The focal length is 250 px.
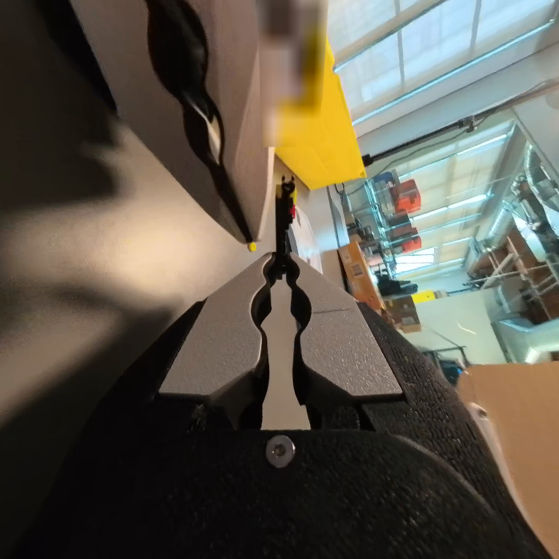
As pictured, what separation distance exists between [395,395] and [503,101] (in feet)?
12.854

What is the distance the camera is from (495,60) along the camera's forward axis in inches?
103.97

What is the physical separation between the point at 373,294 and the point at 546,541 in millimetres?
387

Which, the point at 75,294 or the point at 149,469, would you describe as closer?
the point at 149,469

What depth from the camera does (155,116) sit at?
86mm

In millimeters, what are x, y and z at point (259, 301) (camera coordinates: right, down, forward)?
(-8, 9, 100)

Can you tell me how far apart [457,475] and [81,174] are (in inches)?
6.28

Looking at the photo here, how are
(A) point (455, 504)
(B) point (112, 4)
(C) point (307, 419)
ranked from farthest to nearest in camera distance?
(C) point (307, 419)
(B) point (112, 4)
(A) point (455, 504)

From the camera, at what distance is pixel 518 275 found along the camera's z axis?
4.809m

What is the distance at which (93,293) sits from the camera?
102 mm

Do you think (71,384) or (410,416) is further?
(71,384)

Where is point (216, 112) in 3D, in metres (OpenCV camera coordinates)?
(-0.020, -0.054, 0.082)

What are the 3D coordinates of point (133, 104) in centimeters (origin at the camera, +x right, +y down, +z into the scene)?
(-5.0, -6.0, 8.7)

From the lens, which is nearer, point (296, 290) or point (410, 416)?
point (410, 416)

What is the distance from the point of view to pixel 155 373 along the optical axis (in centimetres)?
7.1

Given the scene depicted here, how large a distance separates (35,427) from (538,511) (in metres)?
0.551

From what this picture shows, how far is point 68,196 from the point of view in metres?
0.103

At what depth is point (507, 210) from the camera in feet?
13.427

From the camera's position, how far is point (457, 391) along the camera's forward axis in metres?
0.414

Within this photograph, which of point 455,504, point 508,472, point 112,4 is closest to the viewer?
point 455,504

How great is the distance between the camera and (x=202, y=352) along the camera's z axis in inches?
3.00

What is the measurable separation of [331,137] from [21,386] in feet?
1.165
